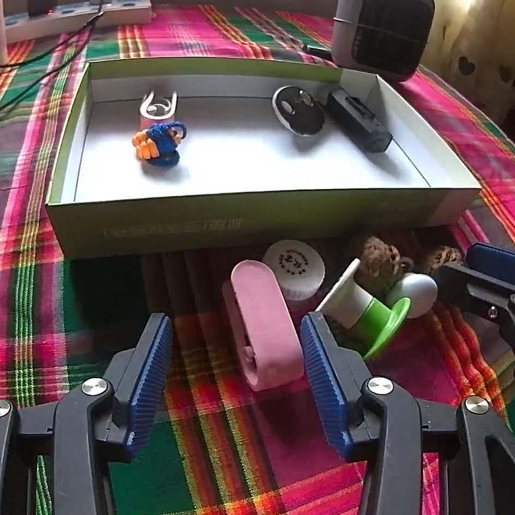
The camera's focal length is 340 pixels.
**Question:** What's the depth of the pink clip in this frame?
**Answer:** 11 cm

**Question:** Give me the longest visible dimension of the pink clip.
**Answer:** 5 cm

